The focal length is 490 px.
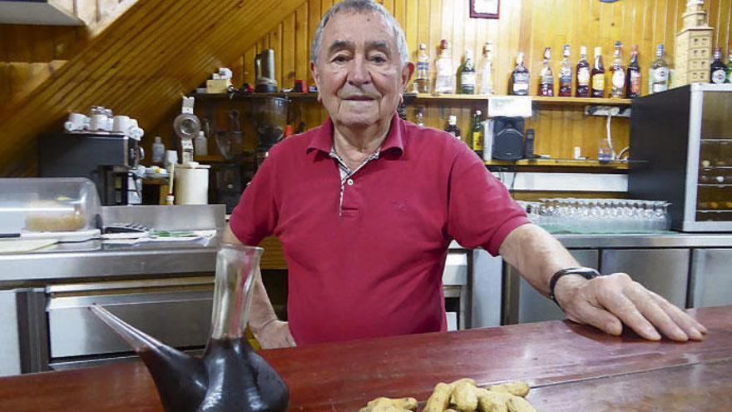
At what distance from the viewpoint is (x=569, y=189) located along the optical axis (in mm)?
3635

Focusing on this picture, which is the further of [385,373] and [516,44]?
[516,44]

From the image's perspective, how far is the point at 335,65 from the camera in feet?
4.64

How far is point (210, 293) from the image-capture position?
1.90m

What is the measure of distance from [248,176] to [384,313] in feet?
6.90

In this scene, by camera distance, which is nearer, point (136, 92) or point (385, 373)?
point (385, 373)

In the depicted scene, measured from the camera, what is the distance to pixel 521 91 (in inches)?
138

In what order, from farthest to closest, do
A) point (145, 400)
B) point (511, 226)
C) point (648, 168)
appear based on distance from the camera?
point (648, 168) > point (511, 226) > point (145, 400)

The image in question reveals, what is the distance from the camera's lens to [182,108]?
303cm

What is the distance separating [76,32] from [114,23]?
15 cm

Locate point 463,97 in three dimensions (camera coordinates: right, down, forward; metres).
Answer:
(0.68, -0.75, 3.42)

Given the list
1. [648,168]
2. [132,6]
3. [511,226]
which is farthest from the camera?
[648,168]

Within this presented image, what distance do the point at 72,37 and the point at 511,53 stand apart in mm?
2841

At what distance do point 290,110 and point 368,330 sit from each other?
2.49m

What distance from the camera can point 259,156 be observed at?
304cm

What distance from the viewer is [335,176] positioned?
4.67 ft

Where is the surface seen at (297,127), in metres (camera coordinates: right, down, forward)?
(-0.49, -0.56, 3.49)

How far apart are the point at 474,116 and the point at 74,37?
256cm

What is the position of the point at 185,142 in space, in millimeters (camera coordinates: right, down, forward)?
(-987, -347, 2697)

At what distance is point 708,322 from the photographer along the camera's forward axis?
3.44 ft

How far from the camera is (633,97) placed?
11.6 feet

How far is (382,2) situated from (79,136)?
228cm

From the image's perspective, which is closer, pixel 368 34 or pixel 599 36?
pixel 368 34
